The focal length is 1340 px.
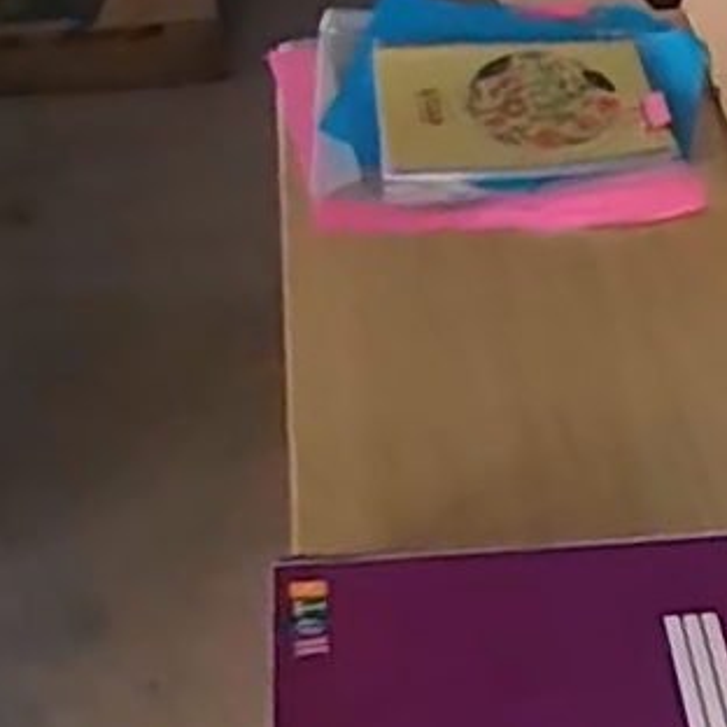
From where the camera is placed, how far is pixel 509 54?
113.5 cm

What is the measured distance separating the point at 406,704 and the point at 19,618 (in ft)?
4.905

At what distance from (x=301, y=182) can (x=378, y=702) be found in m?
0.507

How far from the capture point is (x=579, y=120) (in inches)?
42.24

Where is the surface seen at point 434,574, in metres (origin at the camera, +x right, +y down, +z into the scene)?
(0.037, 0.111, 0.704)

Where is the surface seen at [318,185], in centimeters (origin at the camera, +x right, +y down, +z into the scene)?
(-3.5, -13.9, 105.1)

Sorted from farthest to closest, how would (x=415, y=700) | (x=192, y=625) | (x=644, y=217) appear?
(x=192, y=625)
(x=644, y=217)
(x=415, y=700)

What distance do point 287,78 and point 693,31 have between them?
1.147ft

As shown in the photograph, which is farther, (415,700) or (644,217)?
(644,217)

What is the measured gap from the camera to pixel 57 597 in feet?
6.680

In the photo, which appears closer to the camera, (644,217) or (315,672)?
(315,672)

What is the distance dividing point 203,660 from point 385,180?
103.2 centimetres

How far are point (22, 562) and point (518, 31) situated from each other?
1246mm

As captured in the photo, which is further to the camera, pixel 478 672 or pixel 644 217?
pixel 644 217

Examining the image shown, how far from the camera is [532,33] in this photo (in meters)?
1.178

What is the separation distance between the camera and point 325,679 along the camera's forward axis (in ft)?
2.190

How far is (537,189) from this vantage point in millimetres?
1031

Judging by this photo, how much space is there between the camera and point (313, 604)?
27.21 inches

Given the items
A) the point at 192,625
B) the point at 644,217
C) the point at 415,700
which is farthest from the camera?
the point at 192,625

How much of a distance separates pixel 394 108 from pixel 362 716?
0.573 metres

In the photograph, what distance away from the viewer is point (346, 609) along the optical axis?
690mm

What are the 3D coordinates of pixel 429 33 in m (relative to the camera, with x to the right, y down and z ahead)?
(0.059, -0.292, 1.193)

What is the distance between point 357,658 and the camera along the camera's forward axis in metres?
0.674
